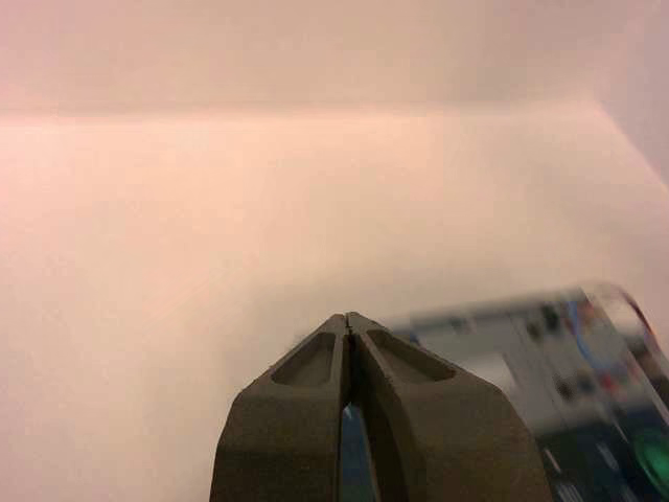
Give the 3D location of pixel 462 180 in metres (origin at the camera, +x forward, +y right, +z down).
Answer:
(0.642, 0.179, -0.099)

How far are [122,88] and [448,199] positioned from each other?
435 mm

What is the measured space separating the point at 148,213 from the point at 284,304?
0.598 ft

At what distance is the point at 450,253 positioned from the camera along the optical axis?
56.1cm

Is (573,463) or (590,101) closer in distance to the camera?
(573,463)

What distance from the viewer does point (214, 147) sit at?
1.858 ft

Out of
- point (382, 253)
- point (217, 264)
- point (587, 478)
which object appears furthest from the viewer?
point (382, 253)

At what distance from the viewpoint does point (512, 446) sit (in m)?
0.071

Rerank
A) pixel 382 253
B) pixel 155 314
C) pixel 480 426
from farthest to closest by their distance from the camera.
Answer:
pixel 382 253 > pixel 155 314 > pixel 480 426

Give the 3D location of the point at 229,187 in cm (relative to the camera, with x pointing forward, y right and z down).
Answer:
(53.7, -12.6, -7.6)

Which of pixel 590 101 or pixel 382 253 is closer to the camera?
pixel 382 253

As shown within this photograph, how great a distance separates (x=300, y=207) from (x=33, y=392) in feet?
1.071

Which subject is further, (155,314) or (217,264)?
(217,264)

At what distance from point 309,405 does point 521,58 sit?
2.449ft

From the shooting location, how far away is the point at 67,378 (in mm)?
381

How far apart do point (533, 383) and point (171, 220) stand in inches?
15.46

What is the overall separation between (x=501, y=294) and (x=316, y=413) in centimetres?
50.8

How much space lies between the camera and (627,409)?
0.398 meters

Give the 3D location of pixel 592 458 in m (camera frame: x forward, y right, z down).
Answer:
(0.365, 0.205, 0.165)

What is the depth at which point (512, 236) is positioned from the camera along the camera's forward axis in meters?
0.603

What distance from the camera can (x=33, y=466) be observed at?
34.0cm

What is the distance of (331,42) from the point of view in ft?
1.875

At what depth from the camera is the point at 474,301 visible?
52.9 centimetres
